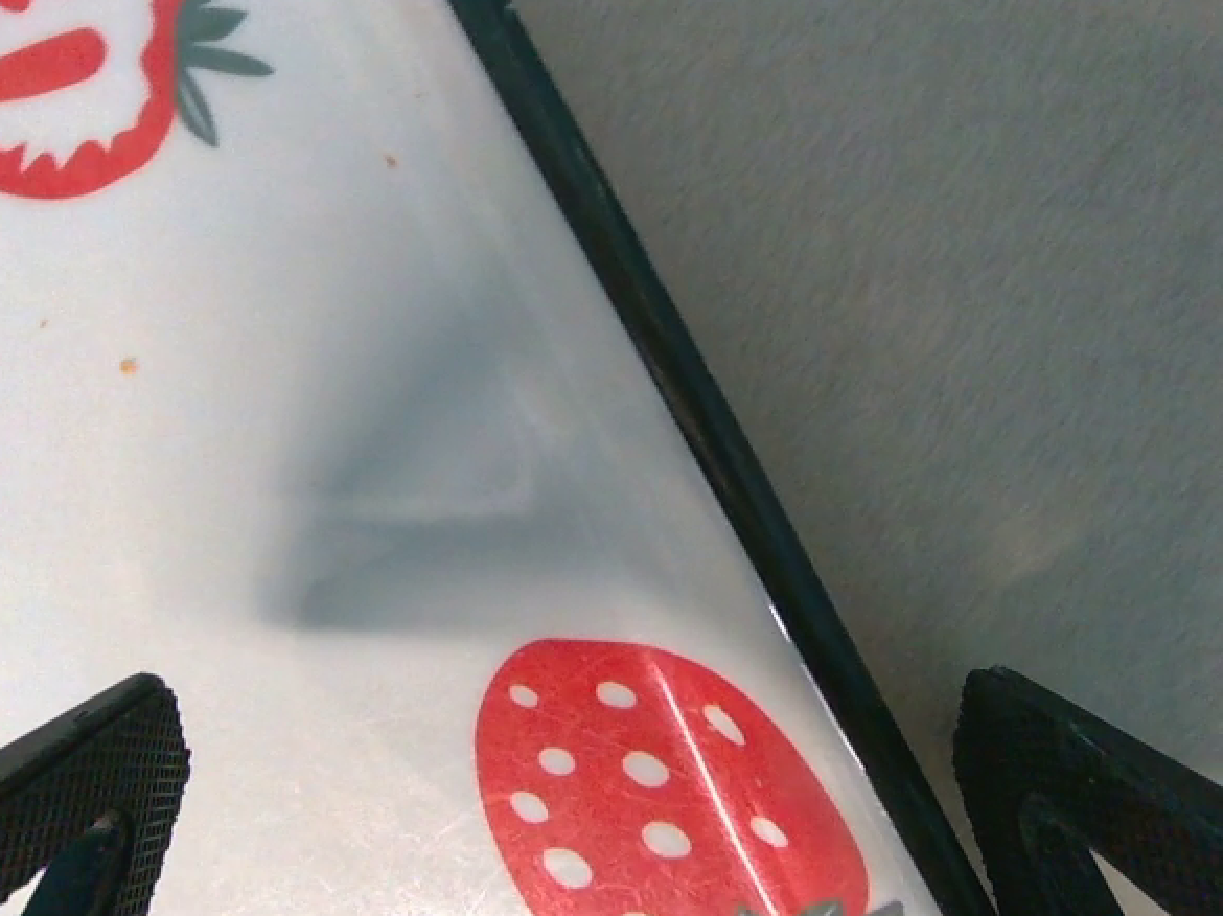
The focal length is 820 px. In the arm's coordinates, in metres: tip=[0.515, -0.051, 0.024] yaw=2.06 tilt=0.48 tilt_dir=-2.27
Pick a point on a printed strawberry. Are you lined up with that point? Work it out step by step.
Printed strawberry: pixel (653, 812)
Spot straight below the gripper: (581, 687)
Gap right in the picture ≈ 0.009 m
Gap up in the picture ≈ -0.016 m
Picture right, in the arm's axes = (cos(yaw), sin(yaw)) = (cos(2.06), sin(2.06)) = (-0.470, 0.883)
Picture up, in the arm's axes = (-sin(yaw), cos(yaw)) = (-0.883, -0.470)
Move = gap right · picture right + gap up · picture up = 0.009 · (-0.470, 0.883) + (-0.016) · (-0.883, -0.470) = (0.010, 0.015) m
New position = tip + move = (0.515, -0.051) + (0.010, 0.015) = (0.525, -0.036) m
Length of the move = √(0.010² + 0.015²) = 0.018 m
Lined up (within 0.02 m)? 0.018 < 0.02, so yes
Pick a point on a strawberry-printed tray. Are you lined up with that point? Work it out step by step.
Strawberry-printed tray: pixel (277, 415)
Spot straight below the gripper: (581, 687)
Gap right in the picture ≈ -0.042 m
Gap up in the picture ≈ 0.035 m
Picture right, in the arm's axes = (cos(yaw), sin(yaw)) = (cos(2.06), sin(2.06)) = (-0.470, 0.883)
Picture up, in the arm's axes = (-sin(yaw), cos(yaw)) = (-0.883, -0.470)
Move = gap right · picture right + gap up · picture up = -0.042 · (-0.470, 0.883) + 0.035 · (-0.883, -0.470) = (-0.011, -0.054) m
New position = tip + move = (0.515, -0.051) + (-0.011, -0.054) = (0.504, -0.105) m
Length of the move = √((-0.011)² + (-0.054)²) = 0.055 m
Lined up (within 0.02 m)? 0.055 ≥ 0.02, so no
